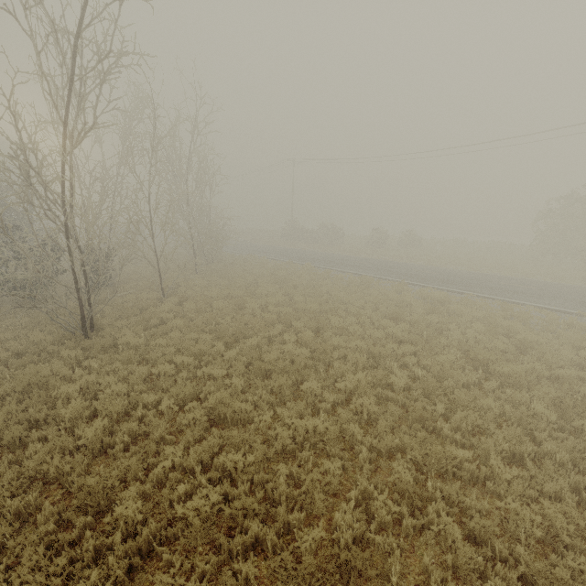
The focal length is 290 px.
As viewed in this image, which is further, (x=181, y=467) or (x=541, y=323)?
(x=541, y=323)

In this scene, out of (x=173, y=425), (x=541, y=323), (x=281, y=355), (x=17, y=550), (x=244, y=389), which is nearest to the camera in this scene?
(x=17, y=550)

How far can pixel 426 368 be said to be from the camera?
9203mm

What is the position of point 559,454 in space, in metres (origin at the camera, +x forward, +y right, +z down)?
(5.67, 5.17, 3.13)

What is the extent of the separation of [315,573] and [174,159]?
2553 cm

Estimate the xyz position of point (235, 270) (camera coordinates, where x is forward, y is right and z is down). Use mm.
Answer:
(22719, -4437, -1739)

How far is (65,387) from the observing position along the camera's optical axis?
732 cm

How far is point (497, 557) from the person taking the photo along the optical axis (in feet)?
13.6

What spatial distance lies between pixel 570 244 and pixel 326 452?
32.3 metres

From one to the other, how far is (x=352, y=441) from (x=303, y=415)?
4.30ft

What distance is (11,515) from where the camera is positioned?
4.65 meters

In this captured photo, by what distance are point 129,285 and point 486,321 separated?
61.7 feet

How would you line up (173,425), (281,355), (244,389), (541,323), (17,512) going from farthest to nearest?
(541,323), (281,355), (244,389), (173,425), (17,512)

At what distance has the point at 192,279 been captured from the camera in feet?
64.4

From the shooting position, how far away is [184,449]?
6230mm

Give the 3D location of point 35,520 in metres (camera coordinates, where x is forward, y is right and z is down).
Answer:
(4.78, -4.20, 3.71)

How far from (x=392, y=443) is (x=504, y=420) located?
11.2ft

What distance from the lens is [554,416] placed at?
21.4ft

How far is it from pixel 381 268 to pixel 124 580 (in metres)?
22.6

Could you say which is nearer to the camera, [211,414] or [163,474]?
[163,474]

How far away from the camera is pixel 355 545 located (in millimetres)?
4363

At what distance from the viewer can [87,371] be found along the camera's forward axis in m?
8.55

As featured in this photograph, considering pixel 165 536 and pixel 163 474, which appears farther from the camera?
pixel 163 474
